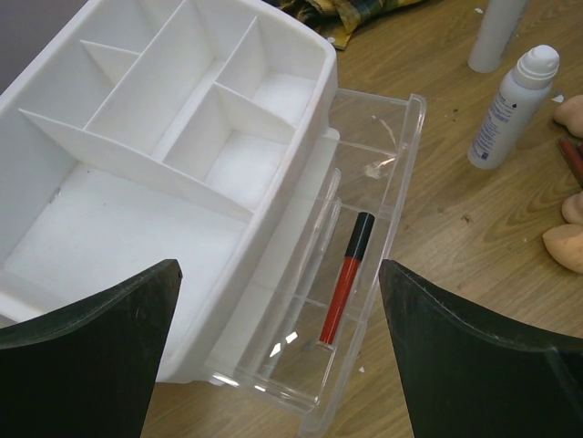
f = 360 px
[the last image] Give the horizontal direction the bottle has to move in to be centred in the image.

Left.

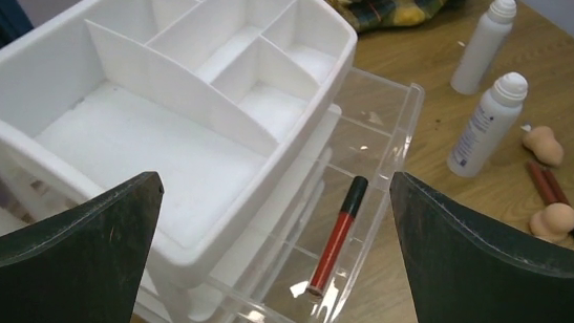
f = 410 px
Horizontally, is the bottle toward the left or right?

Right.

